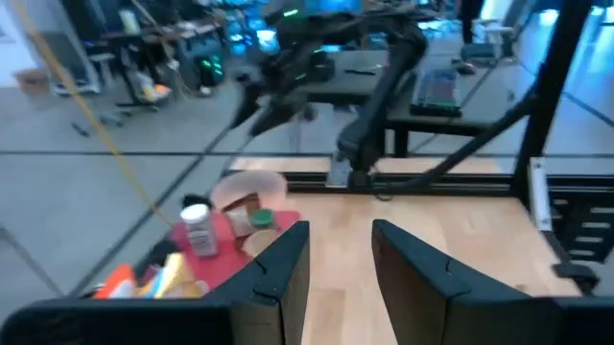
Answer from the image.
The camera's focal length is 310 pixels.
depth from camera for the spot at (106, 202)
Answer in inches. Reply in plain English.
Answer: The spot at (106, 202) is at a depth of 92.3 in.
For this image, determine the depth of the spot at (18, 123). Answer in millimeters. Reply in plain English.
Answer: In this image, the depth of the spot at (18, 123) is roughly 4059 mm.
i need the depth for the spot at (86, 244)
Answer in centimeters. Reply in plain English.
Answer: The spot at (86, 244) has a depth from the camera of 196.0 cm.
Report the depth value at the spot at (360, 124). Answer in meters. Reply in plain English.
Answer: The camera sees the spot at (360, 124) at a depth of 0.706 m.
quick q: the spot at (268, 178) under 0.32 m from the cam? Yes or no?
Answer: No
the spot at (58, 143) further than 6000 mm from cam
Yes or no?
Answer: No
